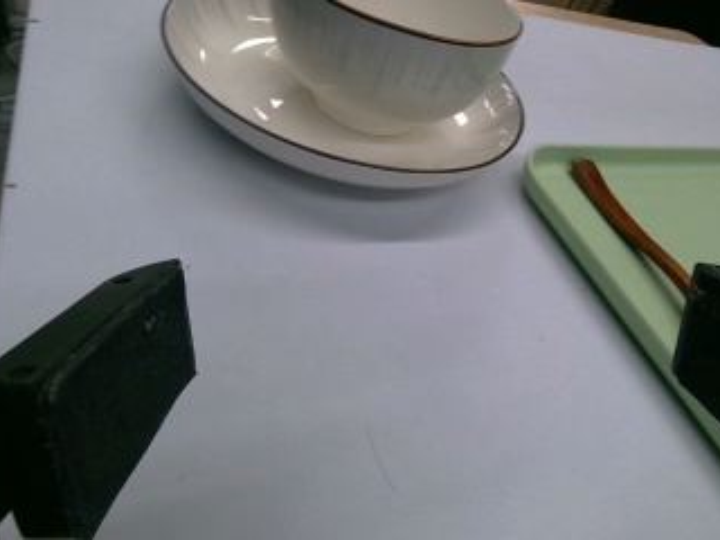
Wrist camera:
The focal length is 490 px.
At which pixel can you see a spoon handle, and how far away, in centimeters? (x=628, y=226), 25.1 cm
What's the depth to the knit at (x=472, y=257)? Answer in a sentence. I can't find the knit in this picture.
Point to a white ribbed ceramic bowl. (x=401, y=55)
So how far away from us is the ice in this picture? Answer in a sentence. I'd need a view that shows the ice, and this one doesn't.
Range to point (x=316, y=322)? Tell me briefly. About 18.3 cm.
